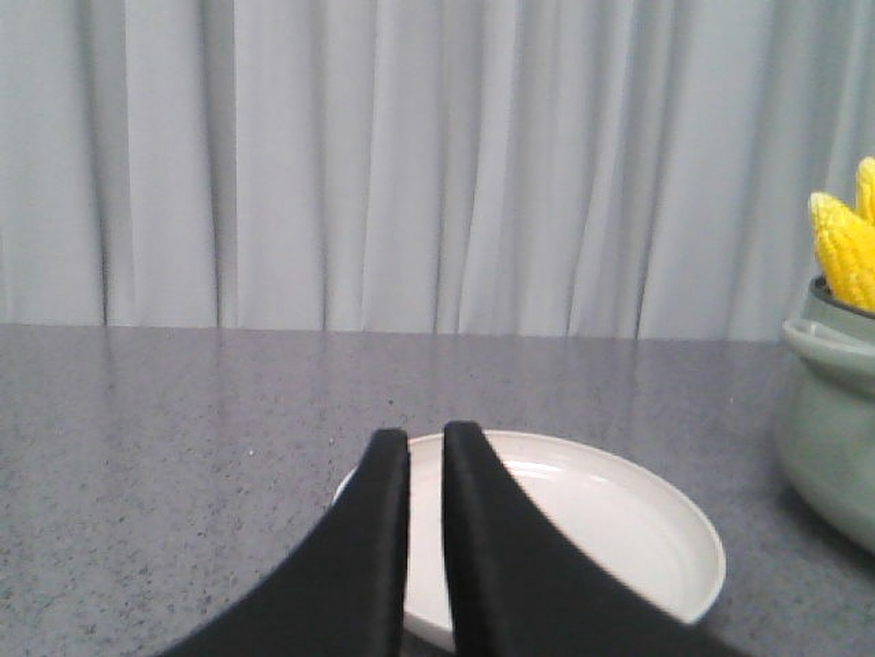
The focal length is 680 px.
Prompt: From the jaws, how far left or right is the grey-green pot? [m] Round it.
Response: 0.23 metres to the right.

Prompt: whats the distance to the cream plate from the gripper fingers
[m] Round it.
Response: Approx. 0.31 metres.

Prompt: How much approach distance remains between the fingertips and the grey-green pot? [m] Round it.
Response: Approx. 0.23 metres.

